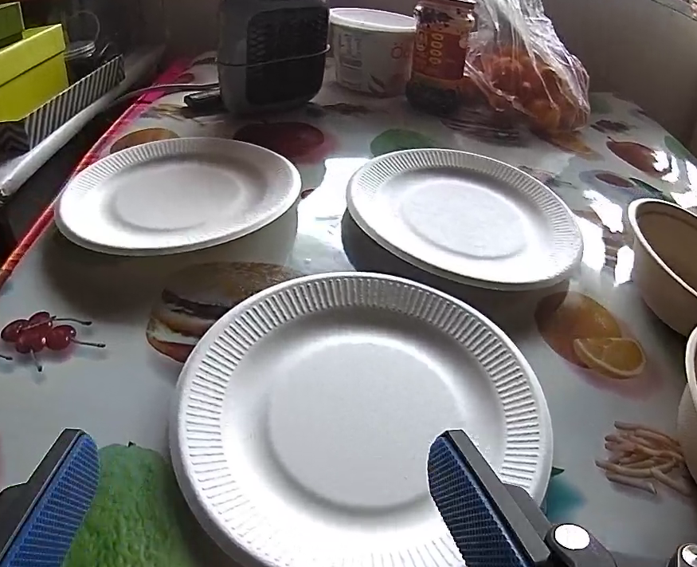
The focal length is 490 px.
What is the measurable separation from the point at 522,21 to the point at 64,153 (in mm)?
574

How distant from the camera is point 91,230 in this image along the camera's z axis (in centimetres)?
28.5

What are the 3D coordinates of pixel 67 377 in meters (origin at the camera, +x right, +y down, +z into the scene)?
(-0.143, 0.048, 0.218)

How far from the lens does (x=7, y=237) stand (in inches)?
16.41

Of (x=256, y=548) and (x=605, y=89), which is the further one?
(x=605, y=89)

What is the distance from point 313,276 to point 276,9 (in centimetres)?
27.7

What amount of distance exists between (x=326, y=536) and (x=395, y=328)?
0.120 m

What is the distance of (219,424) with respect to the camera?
0.671 feet

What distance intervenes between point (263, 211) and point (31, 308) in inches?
6.25

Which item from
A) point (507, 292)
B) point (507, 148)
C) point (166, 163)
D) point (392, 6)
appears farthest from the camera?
point (392, 6)

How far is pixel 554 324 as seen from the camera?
0.936ft

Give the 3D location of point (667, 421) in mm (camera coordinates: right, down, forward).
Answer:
(192, 75, 235)

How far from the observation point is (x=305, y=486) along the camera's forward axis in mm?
193

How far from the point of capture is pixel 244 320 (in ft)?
0.809

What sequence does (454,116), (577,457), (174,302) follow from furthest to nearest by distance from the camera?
1. (454,116)
2. (174,302)
3. (577,457)

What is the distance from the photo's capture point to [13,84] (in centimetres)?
40.5

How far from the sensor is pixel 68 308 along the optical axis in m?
0.253

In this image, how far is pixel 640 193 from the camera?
451mm

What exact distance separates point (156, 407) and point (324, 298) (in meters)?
0.106

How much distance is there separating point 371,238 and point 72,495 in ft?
0.783

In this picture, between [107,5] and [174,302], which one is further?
[107,5]

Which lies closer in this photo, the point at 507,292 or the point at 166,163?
the point at 507,292

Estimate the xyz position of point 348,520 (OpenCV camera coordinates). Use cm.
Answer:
(0.3, 9.6, 18.4)
